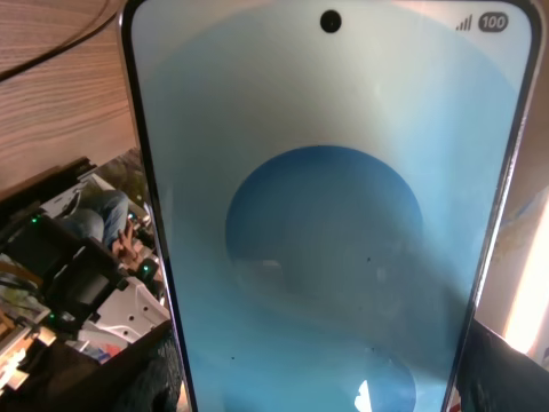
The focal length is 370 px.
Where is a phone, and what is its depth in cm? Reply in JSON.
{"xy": [329, 109], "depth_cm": 6.6}
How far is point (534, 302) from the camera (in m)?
2.194
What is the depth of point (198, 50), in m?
0.061
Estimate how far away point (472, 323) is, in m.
0.084
